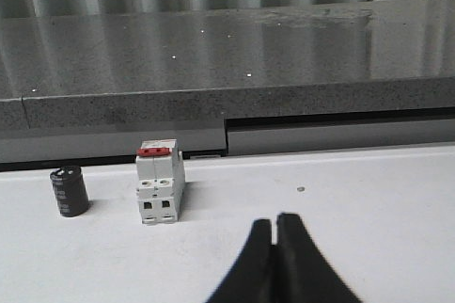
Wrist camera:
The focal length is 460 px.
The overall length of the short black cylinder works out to 0.053 m.
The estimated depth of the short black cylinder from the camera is 0.470 m.
